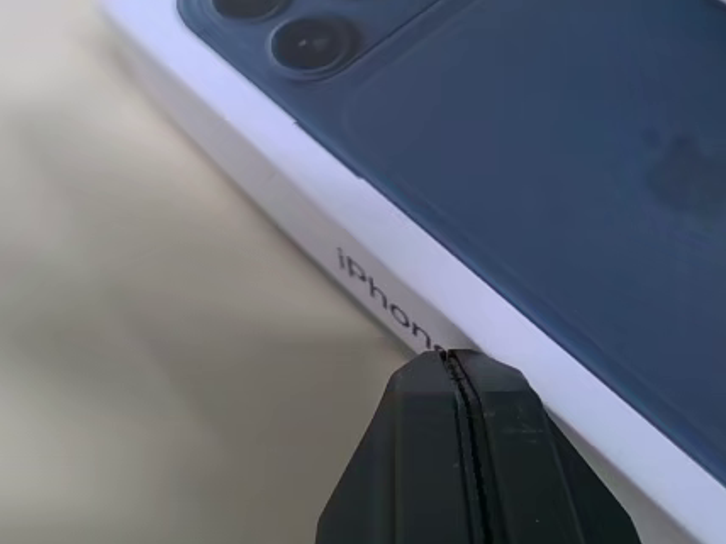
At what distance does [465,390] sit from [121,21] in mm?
95

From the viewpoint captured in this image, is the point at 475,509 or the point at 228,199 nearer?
the point at 475,509

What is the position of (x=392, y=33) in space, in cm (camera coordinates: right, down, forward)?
(0.5, -4.1, 11.7)

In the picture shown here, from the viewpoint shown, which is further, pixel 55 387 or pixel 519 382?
pixel 55 387

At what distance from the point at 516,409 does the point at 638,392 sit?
0.081 feet

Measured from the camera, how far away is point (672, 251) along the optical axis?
0.096 m

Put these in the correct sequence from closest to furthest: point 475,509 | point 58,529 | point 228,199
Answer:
point 475,509 < point 58,529 < point 228,199

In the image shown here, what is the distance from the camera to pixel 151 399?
0.119m

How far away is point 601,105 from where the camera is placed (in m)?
0.108

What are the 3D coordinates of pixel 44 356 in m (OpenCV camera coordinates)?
(-0.057, 0.015, 0.121)

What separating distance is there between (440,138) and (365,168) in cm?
1.3

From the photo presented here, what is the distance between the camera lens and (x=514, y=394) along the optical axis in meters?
0.073

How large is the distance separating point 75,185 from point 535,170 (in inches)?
3.63

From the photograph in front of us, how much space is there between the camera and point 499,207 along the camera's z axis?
0.100m

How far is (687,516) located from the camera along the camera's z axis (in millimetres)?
78

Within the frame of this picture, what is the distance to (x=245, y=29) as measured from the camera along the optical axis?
11.9 cm

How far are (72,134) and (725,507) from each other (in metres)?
0.138

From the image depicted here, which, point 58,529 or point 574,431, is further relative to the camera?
point 58,529

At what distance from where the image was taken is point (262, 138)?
109mm

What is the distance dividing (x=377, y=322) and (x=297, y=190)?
33 millimetres

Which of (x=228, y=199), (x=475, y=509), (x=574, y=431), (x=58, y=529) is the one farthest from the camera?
(x=228, y=199)

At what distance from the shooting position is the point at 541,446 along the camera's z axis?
2.62 inches

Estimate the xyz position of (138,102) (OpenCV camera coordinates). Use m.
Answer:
(-0.049, -0.037, 0.150)
